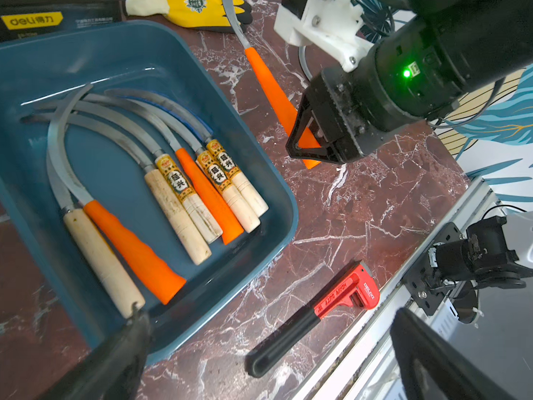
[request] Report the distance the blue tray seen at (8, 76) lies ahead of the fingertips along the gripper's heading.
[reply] It's 9.3 in.
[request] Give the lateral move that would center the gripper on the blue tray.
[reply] It's 11.8 in left.
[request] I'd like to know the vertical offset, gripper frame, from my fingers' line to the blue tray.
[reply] The blue tray is 2.4 in up.
